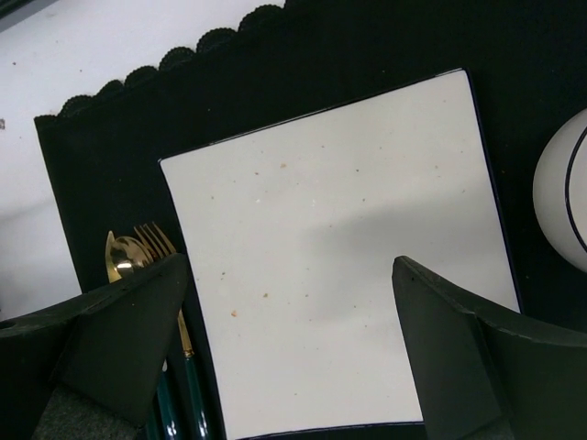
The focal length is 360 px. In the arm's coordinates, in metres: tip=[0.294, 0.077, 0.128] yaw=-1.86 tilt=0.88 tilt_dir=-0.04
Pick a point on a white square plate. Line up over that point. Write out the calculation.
White square plate: at (298, 211)
Going straight down, the gripper lands at: (336, 242)
Gap right in the image ≈ -0.026 m
Gap up in the image ≈ 0.020 m
Image right, in the arm's axes = (cos(yaw), sin(yaw)) = (cos(-1.86), sin(-1.86)) = (-0.285, -0.958)
Image up, in the arm's axes = (-sin(yaw), cos(yaw)) = (0.958, -0.285)
Move = gap right × image right + gap up × image up = -0.026 × (-0.285, -0.958) + 0.020 × (0.958, -0.285) = (0.027, 0.019) m
New position = tip + move = (0.294, 0.077) + (0.027, 0.019) = (0.321, 0.096) m
Length of the move = √(0.027² + 0.019²) = 0.033 m
Already lined up (within 0.02 m)? 0.033 ≥ 0.02, so no
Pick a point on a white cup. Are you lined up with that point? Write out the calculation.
White cup: at (561, 170)
Going straight down, the gripper lands at: (336, 242)
Gap right in the image ≈ 0.121 m
Gap up in the image ≈ 0.042 m
Image right, in the arm's axes = (cos(yaw), sin(yaw)) = (cos(-1.86), sin(-1.86)) = (-0.285, -0.958)
Image up, in the arm's axes = (-sin(yaw), cos(yaw)) = (0.958, -0.285)
Move = gap right × image right + gap up × image up = 0.121 × (-0.285, -0.958) + 0.042 × (0.958, -0.285) = (0.006, -0.128) m
New position = tip + move = (0.294, 0.077) + (0.006, -0.128) = (0.300, -0.051) m
Length of the move = √(0.006² + (-0.128)²) = 0.128 m
Lined up (within 0.02 m)? 0.128 ≥ 0.02, so no
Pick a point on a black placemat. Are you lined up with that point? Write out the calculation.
Black placemat: at (308, 57)
Going straight down, the gripper lands at: (336, 242)
Gap right in the image ≈ -0.020 m
Gap up in the image ≈ 0.128 m
Image right, in the arm's axes = (cos(yaw), sin(yaw)) = (cos(-1.86), sin(-1.86)) = (-0.285, -0.958)
Image up, in the arm's axes = (-sin(yaw), cos(yaw)) = (0.958, -0.285)
Move = gap right × image right + gap up × image up = -0.020 × (-0.285, -0.958) + 0.128 × (0.958, -0.285) = (0.128, -0.017) m
New position = tip + move = (0.294, 0.077) + (0.128, -0.017) = (0.422, 0.060) m
Length of the move = √(0.128² + (-0.017)²) = 0.129 m
Lined up (within 0.02 m)? 0.129 ≥ 0.02, so no
